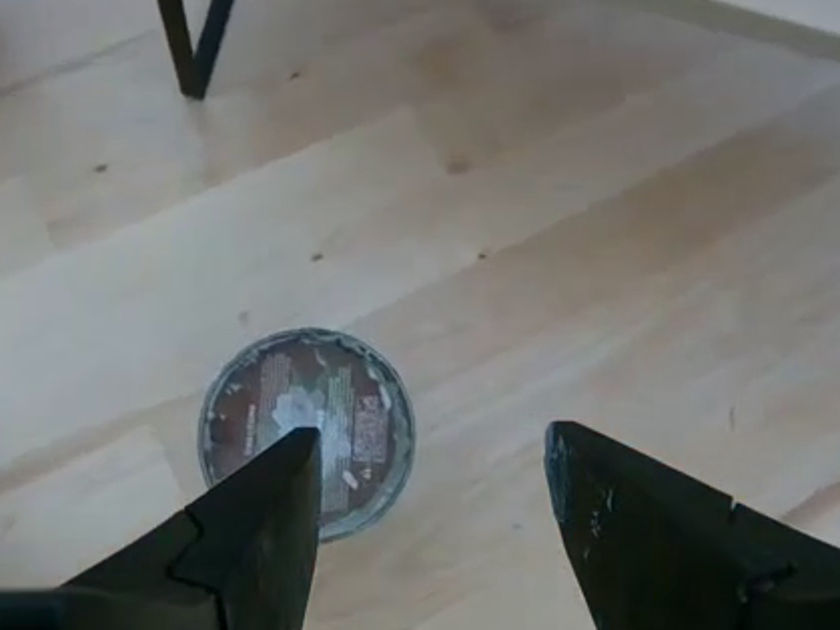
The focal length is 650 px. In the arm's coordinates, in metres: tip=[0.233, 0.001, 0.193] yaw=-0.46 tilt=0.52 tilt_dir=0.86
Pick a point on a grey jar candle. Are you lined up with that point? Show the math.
Grey jar candle: at (361, 424)
Spot straight below the gripper: (351, 440)
Error right in the image: about 0.004 m
Error up in the image: about 0.006 m
Image right, in the arm's axes = (cos(yaw), sin(yaw)) = (cos(-0.46), sin(-0.46)) = (0.896, -0.444)
Image up, in the arm's axes = (-sin(yaw), cos(yaw)) = (0.444, 0.896)
Move = error right * image right + error up * image up = 0.004 * (0.896, -0.444) + 0.006 * (0.444, 0.896) = (0.006, 0.004) m
Goal = tip + move = (0.233, 0.001) + (0.006, 0.004) = (0.239, 0.005) m
Length of the move = sqrt(0.006^2 + 0.004^2) = 0.007 m
Lined up (within 0.02 m)? 0.007 < 0.02, so yes
